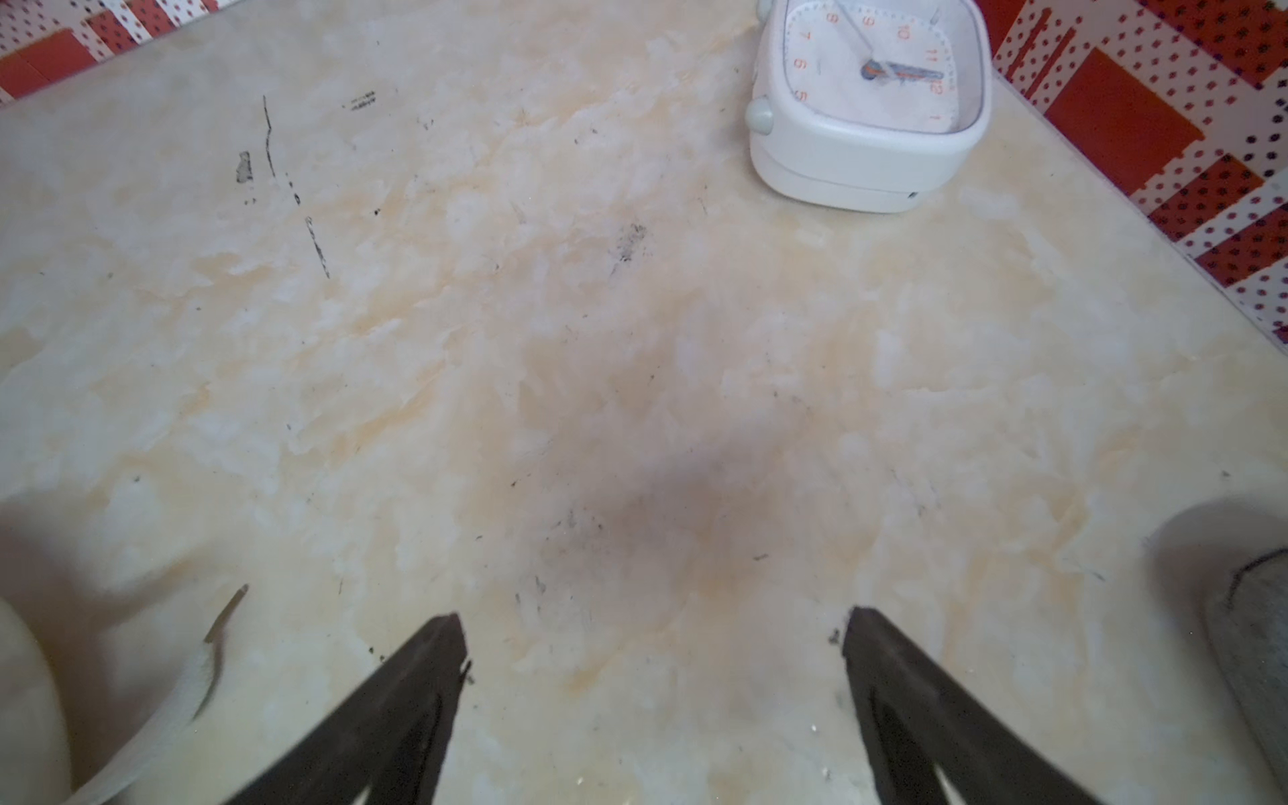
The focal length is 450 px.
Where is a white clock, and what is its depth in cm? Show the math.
Pixel: (869, 110)
Edges: (748, 105), (991, 105)
Span in the image = 991 − 748 = 243 px
Real span ≈ 9.3 cm
Distance from the camera = focal length × real span ÷ span in the image = 450 × 9.3 ÷ 243 = 17.2 cm
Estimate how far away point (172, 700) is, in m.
0.173
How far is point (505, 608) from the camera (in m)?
0.172
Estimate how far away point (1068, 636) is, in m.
0.150
